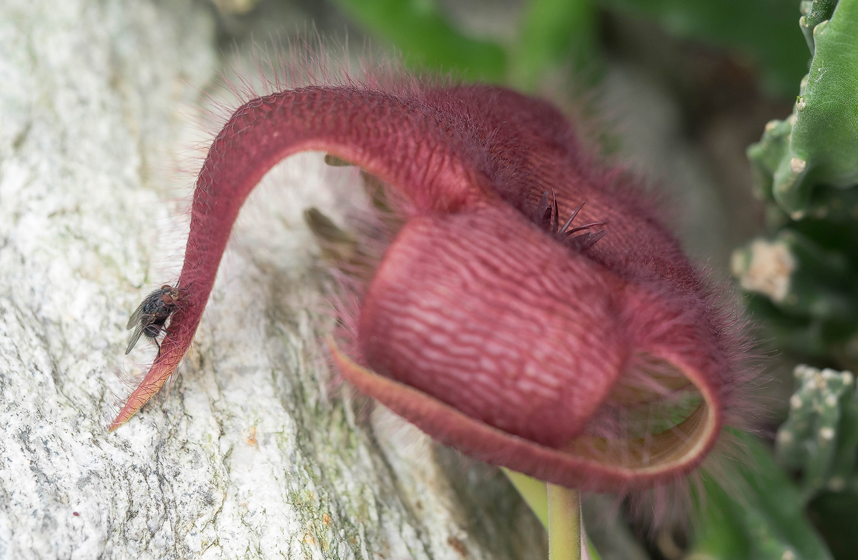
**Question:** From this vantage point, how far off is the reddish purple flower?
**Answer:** 11.1 centimetres.

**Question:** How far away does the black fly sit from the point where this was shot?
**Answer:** 12.2 centimetres.

